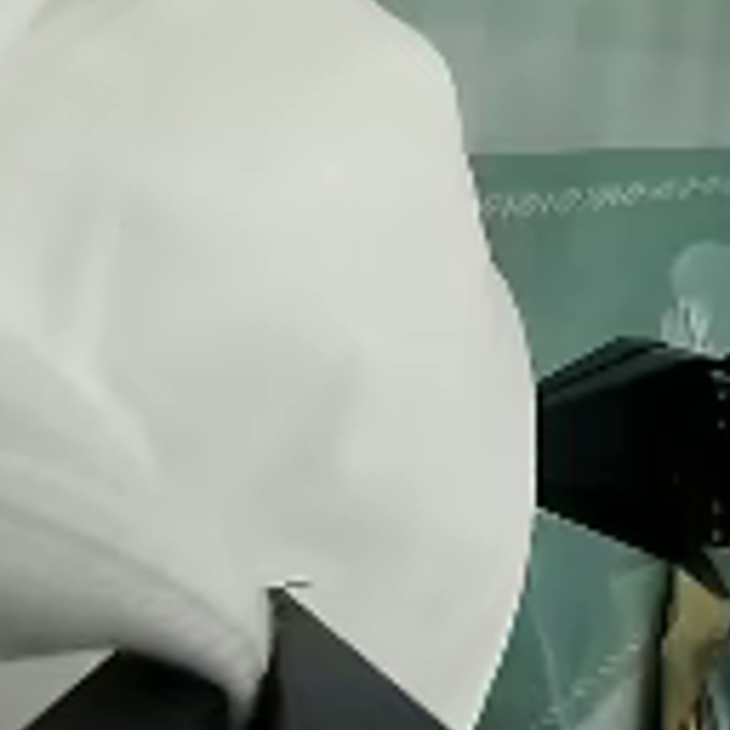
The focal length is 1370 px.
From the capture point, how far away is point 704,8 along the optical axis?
620 millimetres

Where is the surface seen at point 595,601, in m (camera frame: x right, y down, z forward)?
(0.103, 0.106, 0.617)

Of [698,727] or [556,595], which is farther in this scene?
[698,727]

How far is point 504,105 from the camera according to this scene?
18.49 inches

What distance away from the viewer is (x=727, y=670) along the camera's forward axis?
0.732 m

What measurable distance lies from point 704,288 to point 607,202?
0.462ft

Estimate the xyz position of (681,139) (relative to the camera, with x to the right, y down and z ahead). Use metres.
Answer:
(0.139, -0.099, 0.621)

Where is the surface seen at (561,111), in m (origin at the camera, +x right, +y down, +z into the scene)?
(0.071, -0.092, 0.508)

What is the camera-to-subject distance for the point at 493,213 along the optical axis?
1.553 feet

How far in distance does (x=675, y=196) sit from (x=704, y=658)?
0.834ft

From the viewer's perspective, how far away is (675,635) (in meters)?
0.709

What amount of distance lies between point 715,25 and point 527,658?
0.975ft

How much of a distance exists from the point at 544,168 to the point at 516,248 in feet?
0.109

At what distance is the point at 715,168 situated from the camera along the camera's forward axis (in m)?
0.667

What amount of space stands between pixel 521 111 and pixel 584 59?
0.054 m

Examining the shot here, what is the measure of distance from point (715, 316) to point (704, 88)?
12.2 cm

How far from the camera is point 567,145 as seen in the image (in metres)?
0.518

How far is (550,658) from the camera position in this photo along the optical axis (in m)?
0.584

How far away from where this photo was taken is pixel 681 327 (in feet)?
2.161
